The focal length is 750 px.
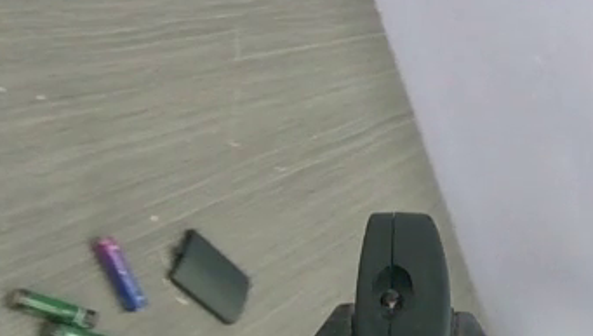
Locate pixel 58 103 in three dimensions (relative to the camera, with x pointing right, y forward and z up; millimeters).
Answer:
(-127, 437, 34)

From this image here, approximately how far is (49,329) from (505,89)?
1.650 feet

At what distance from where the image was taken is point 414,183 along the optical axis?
28.57 inches

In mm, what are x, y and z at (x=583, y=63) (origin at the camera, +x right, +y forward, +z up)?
(272, 689, 100)

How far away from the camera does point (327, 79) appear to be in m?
0.66

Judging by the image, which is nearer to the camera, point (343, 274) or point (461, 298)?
point (343, 274)

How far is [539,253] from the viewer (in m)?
0.75

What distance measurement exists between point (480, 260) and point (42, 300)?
20.25 inches

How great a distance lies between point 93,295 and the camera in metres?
0.42

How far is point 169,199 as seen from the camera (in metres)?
0.48

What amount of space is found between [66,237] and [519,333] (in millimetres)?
532

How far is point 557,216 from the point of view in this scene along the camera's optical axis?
0.73 meters

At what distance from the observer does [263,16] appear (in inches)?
23.90

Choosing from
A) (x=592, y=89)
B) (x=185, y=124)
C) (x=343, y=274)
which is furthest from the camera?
(x=592, y=89)

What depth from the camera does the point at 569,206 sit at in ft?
2.37

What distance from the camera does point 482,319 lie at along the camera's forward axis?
771 mm

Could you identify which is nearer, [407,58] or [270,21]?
[270,21]

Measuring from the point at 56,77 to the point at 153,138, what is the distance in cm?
6.8

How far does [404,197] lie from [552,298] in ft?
0.67

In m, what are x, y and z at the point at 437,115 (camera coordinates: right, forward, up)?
(0.148, 0.775, 0.054)

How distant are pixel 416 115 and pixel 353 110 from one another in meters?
0.12

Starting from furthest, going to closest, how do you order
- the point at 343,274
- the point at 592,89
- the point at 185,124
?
the point at 592,89 → the point at 343,274 → the point at 185,124
